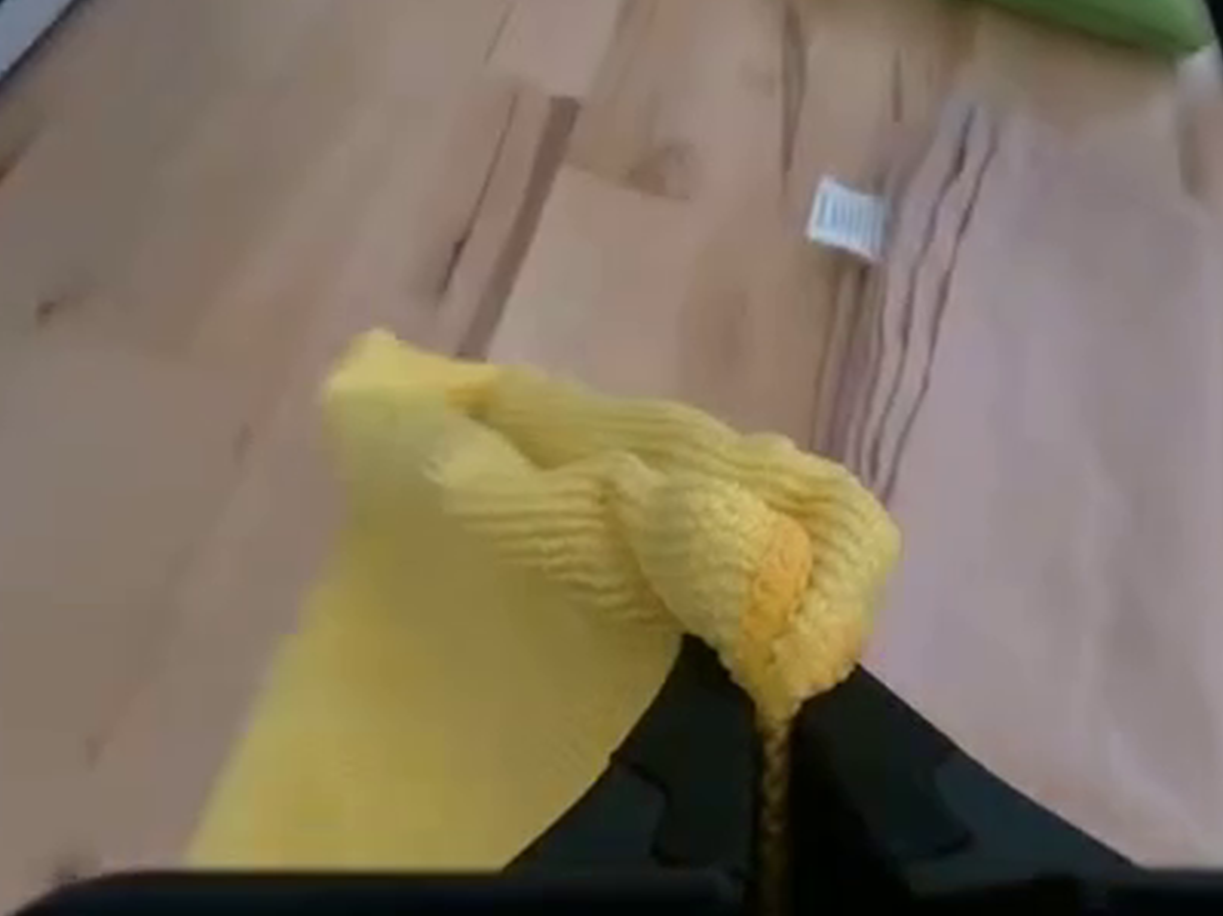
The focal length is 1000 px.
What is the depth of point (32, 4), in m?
0.280
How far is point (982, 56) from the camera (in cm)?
43.0
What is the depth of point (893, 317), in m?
0.319
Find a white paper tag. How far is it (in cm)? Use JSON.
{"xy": [847, 212], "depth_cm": 35.6}
